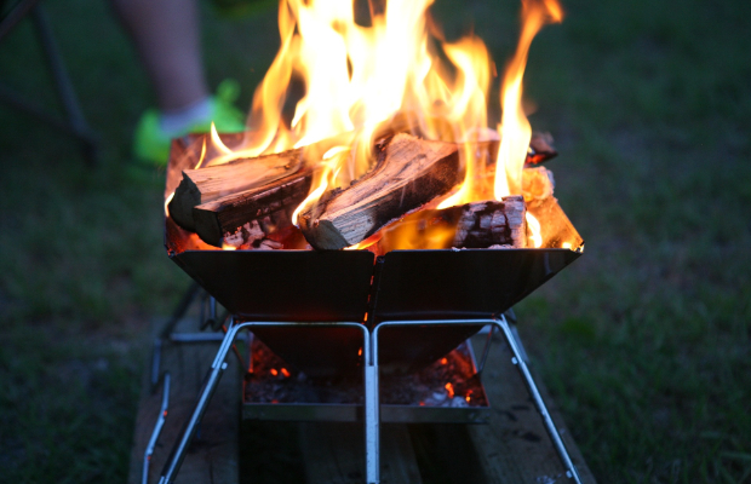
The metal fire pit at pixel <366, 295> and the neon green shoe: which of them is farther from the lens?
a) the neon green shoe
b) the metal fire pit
a
